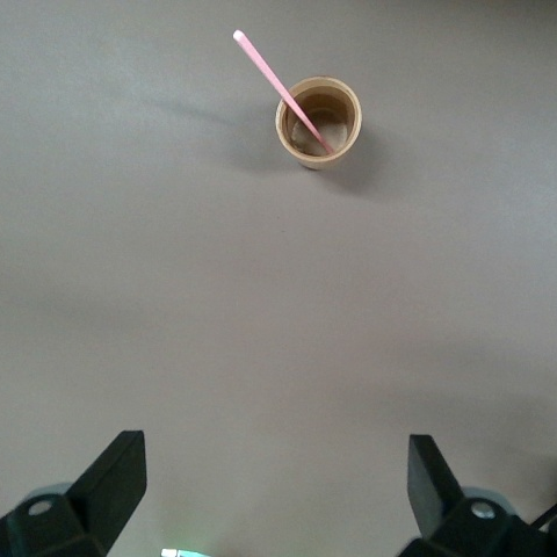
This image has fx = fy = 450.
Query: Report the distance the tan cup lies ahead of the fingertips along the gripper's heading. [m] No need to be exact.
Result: 0.34 metres.
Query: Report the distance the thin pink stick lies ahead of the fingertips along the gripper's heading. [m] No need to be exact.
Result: 0.20 metres.
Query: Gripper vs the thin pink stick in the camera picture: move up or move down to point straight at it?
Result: Up.
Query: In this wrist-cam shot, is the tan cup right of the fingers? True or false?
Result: True.
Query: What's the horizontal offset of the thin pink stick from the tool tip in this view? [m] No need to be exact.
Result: Left: 0.04 metres.
